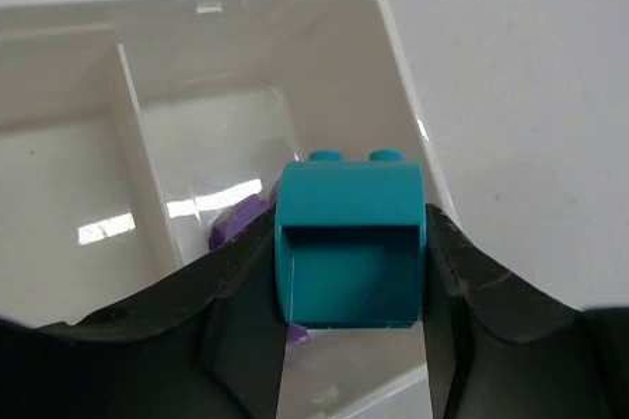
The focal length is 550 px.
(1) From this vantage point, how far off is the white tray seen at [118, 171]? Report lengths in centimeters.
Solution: approx. 22.8 cm
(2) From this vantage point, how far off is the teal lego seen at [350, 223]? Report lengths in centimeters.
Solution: approx. 11.5 cm
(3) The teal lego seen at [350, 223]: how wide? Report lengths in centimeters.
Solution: approx. 3.2 cm
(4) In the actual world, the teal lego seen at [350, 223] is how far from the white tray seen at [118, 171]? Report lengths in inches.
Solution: approx. 6.1 in
